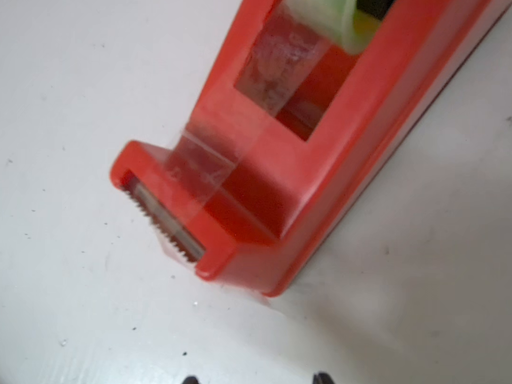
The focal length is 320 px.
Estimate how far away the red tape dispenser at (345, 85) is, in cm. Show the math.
Actual size ≈ 6.7 cm
Edges: (241, 3), (407, 134)
Size in the image = √((407 − 241)² + (134 − 3)²) = 211 px
Distance = focal length × actual size ÷ size in the image = 320 × 6.7 ÷ 211 = 10.2 cm
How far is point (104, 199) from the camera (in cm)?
16.9
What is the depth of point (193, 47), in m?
0.17
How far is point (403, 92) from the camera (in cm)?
9.0
